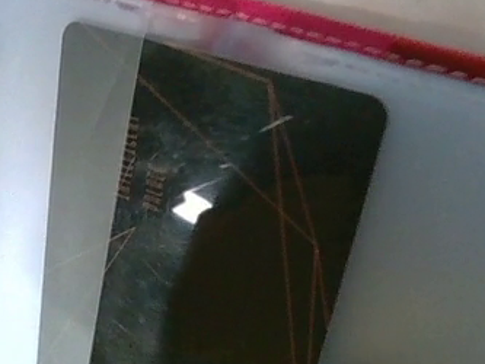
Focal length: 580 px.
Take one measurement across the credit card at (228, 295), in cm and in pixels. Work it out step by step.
True size ≈ 4.1 cm
Edge pixels: (107, 264), (329, 321)
Apparent size = √((329 - 107)² + (321 - 264)²) = 229 px
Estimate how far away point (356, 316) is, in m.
0.09
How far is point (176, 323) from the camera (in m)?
0.10
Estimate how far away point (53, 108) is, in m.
0.10
